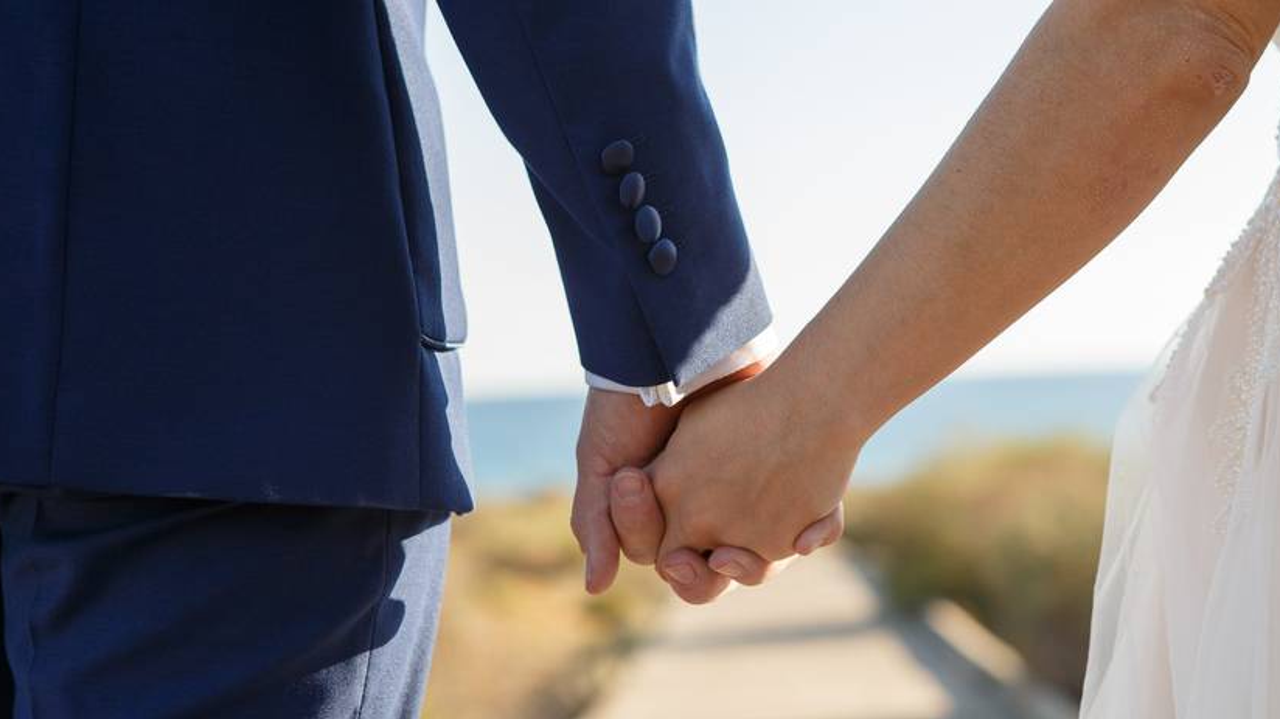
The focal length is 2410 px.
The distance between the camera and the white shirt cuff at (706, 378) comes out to 4.2 feet.
